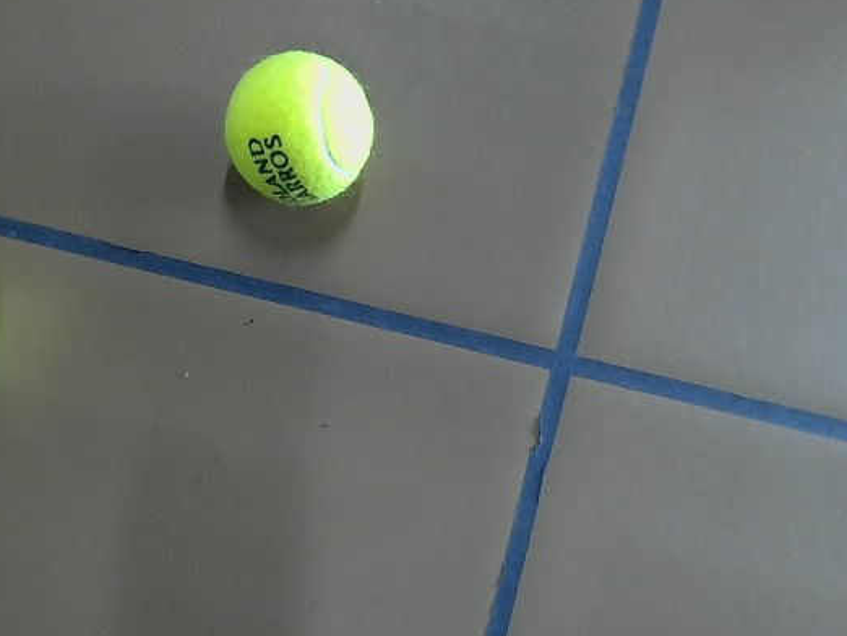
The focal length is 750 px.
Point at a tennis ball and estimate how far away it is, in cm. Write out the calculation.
Pixel: (299, 119)
Opposite edges: (245, 74), (352, 180)
Span in pixels = sqrt((352 - 245)**2 + (180 - 74)**2) = 151 px
Actual span ~ 6.6 cm
Distance = focal length * actual span / span in pixels = 750 * 6.6 / 151 = 32.8 cm
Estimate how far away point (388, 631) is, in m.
0.38
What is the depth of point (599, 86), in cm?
38.0
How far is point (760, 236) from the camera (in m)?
0.38
